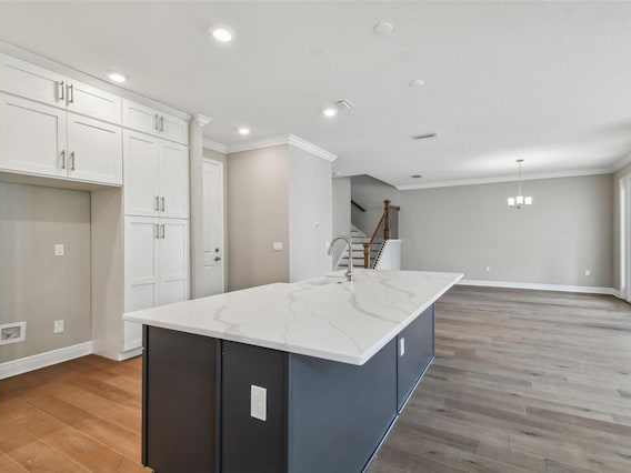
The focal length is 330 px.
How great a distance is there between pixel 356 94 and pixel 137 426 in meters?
3.26

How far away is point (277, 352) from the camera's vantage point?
48.4 inches

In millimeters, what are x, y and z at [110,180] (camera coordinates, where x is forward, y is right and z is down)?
(3170, -1919, -527)

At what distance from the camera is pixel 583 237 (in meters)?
6.89

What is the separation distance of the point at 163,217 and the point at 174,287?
784 mm

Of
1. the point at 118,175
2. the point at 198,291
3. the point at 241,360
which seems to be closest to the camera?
the point at 241,360

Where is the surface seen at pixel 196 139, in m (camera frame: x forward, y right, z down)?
(3.94, -1.40, -1.15)

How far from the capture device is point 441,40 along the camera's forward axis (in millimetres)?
2325

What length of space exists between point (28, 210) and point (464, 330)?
494 centimetres

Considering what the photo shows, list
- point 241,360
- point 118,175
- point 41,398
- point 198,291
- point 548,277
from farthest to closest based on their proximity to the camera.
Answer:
point 548,277, point 198,291, point 118,175, point 41,398, point 241,360

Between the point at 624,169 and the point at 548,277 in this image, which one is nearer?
the point at 624,169

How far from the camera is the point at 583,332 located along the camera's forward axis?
4.04 m

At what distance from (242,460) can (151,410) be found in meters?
0.61

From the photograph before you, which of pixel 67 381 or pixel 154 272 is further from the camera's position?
pixel 154 272

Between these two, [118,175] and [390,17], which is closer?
[390,17]

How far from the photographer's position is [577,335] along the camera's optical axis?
154 inches

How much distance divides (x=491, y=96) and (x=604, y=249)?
19.1 ft

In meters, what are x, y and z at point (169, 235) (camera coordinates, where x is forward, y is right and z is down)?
(3.66, -1.59, -0.01)

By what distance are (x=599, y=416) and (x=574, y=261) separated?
6.12m

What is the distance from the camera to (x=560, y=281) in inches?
280

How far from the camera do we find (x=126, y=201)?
329cm

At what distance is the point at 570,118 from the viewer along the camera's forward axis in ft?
12.5

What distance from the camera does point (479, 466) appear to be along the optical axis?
68.1 inches
